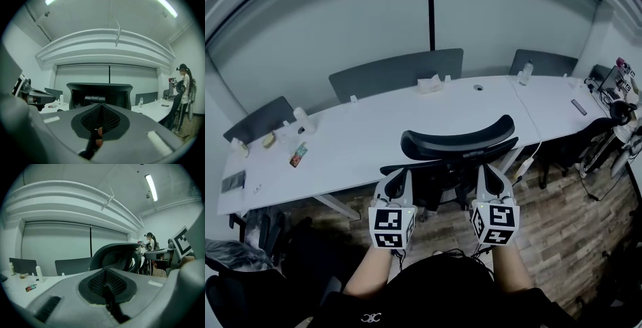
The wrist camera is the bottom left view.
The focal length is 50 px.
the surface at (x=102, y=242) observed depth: 52.0 in
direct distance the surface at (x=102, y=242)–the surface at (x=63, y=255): 38.4 in
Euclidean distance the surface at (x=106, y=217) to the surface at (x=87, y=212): 19.3 in
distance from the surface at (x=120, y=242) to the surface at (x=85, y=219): 54.2 in
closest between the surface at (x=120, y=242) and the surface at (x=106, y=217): the surface at (x=106, y=217)
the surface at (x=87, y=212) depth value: 35.8 in
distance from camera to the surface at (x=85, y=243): 42.7 in
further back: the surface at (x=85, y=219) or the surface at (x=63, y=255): the surface at (x=85, y=219)
